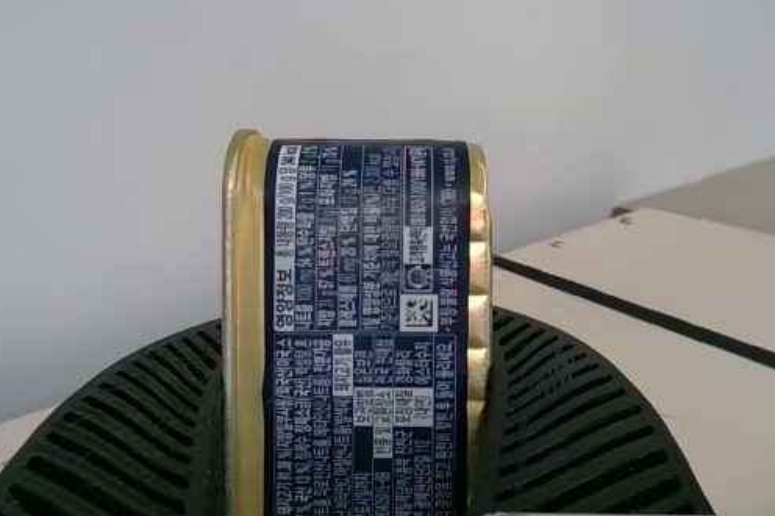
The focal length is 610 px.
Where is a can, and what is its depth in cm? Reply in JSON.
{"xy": [358, 241], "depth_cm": 10.3}
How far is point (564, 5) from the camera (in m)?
0.651
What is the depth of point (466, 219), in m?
0.104
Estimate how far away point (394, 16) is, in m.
0.534
